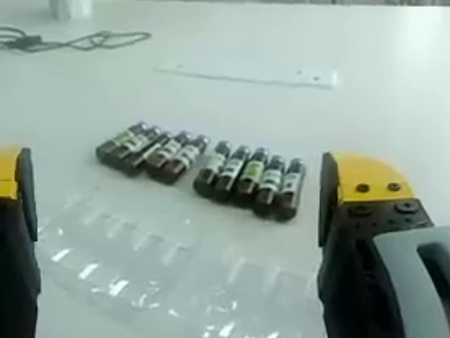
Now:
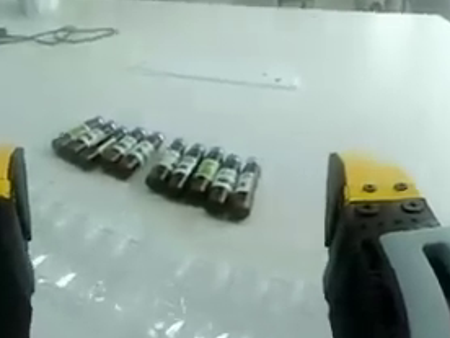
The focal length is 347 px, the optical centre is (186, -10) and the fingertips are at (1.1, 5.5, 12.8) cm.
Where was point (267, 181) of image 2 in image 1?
[312, 181]
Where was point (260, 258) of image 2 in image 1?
[306, 258]
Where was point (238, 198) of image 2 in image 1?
[285, 198]
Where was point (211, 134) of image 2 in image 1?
[253, 136]
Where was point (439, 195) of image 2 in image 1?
out of view
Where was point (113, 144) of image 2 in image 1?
[158, 150]
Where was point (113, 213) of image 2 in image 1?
[162, 219]
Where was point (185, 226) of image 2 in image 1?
[233, 229]
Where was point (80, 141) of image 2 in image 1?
[125, 147]
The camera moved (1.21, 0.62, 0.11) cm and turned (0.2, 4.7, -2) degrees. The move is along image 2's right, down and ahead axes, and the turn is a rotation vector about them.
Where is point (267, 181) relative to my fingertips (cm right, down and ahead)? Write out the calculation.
In image 1: (312, 181)
Lens distortion: too large to triangulate
Depth ≈ 26.9 cm
Right of the camera ≈ 7.2 cm
Down from the camera ≈ 17.0 cm
Offset = (right, down, depth) − fingertips = (7.2, 17.0, 26.9) − (1.1, 5.5, 12.8) = (6.1, 11.5, 14.1) cm
Is that point where the fingertips would close? no
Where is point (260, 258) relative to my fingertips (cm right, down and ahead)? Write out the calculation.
In image 1: (306, 258)
Lens distortion: too large to triangulate
Depth ≈ 17.9 cm
Right of the camera ≈ 5.0 cm
Down from the camera ≈ 18.2 cm
Offset = (right, down, depth) − fingertips = (5.0, 18.2, 17.9) − (1.1, 5.5, 12.8) = (3.9, 12.7, 5.1) cm
Is that point where the fingertips would close? no
